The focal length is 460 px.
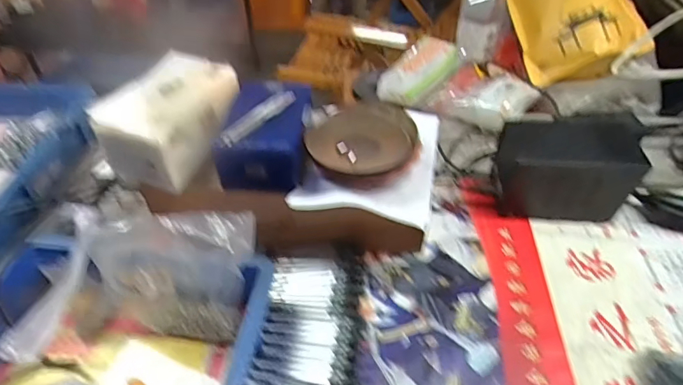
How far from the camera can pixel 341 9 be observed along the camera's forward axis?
2.263 m

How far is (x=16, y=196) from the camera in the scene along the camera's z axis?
1.877ft

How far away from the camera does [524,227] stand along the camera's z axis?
23.69 inches

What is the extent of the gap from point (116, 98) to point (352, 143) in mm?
262

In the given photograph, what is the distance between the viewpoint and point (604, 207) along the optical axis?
0.581 meters

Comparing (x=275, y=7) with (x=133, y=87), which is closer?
(x=133, y=87)

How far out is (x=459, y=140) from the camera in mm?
726

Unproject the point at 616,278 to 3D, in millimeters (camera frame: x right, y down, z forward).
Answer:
(324, 102, 541)

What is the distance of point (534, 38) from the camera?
79.5cm

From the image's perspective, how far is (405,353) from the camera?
1.583 feet

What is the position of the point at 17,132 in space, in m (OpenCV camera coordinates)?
(-0.465, -0.086, 0.658)

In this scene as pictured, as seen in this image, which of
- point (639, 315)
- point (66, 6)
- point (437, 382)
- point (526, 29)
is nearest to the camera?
point (437, 382)

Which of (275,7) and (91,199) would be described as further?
(275,7)

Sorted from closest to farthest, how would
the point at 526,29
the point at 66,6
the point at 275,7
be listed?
the point at 526,29
the point at 66,6
the point at 275,7

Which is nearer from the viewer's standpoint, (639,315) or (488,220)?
(639,315)

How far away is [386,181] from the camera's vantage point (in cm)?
50.1

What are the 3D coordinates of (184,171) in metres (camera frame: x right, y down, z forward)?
(-0.176, -0.024, 0.514)

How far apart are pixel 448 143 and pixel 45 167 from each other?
58.3 centimetres

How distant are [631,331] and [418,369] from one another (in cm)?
23.9

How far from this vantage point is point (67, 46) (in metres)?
1.430

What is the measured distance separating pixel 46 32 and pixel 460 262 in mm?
1453

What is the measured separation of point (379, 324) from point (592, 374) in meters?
0.219

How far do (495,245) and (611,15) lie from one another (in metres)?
0.462
